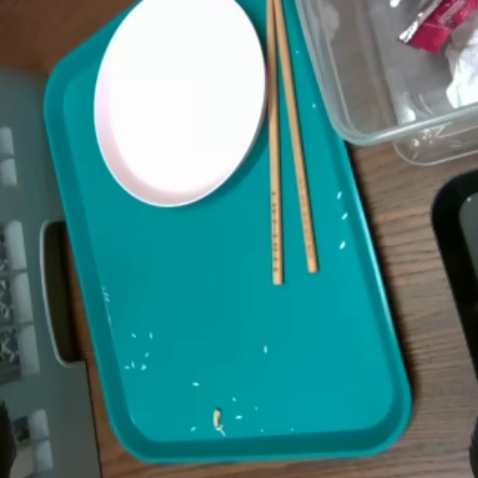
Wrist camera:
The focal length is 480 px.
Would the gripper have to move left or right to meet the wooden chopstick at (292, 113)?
right
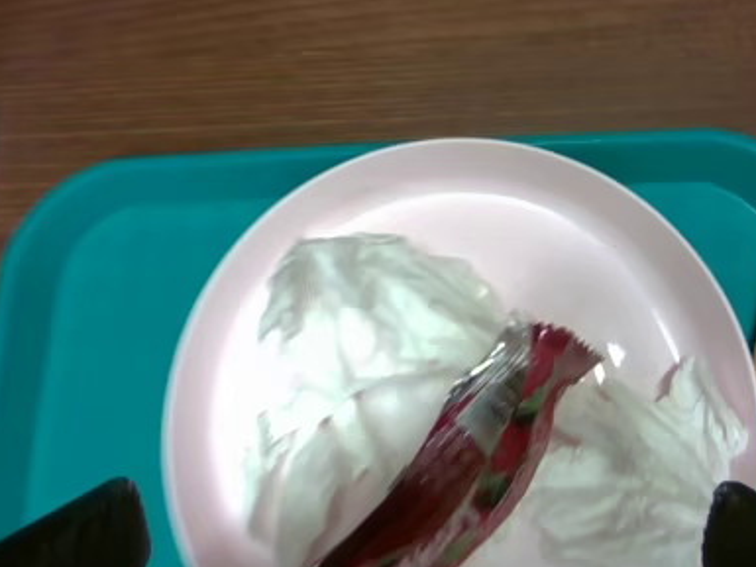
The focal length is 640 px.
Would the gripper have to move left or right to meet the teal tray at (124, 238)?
left
